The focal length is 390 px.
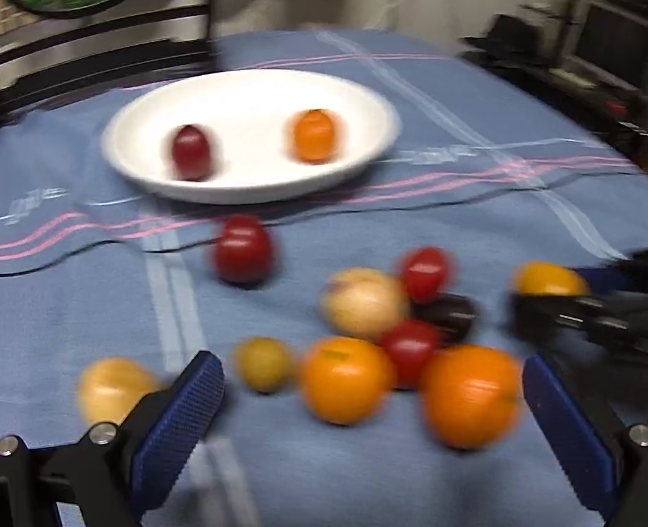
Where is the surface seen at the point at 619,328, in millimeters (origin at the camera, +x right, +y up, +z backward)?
(109, -26, -113)

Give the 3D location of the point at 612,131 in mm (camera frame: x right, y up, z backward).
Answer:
(791, 364, -809)

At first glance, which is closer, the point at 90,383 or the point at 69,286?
the point at 90,383

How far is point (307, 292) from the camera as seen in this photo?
0.722ft

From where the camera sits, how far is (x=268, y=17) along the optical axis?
3.285ft

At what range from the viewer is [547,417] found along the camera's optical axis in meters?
0.086

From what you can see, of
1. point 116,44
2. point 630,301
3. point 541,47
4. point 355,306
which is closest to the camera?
point 630,301

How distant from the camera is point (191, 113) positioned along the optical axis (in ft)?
1.184

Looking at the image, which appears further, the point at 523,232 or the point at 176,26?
the point at 176,26

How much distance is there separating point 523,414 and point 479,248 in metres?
0.122

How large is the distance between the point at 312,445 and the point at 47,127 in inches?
17.82

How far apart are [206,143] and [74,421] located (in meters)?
0.203

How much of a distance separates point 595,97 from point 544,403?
1.177 meters

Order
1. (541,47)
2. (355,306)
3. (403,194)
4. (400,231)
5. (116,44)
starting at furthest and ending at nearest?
(541,47) → (116,44) → (403,194) → (400,231) → (355,306)

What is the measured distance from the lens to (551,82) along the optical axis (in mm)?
919

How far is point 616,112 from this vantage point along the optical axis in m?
0.783

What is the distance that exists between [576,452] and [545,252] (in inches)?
8.45

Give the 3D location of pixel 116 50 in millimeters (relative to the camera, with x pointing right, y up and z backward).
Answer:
(-284, 271, -404)

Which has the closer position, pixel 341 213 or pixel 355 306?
pixel 355 306

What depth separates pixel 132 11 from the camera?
828 mm

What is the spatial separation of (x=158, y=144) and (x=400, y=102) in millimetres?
270

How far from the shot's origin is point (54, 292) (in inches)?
7.89

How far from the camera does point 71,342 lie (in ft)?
0.588
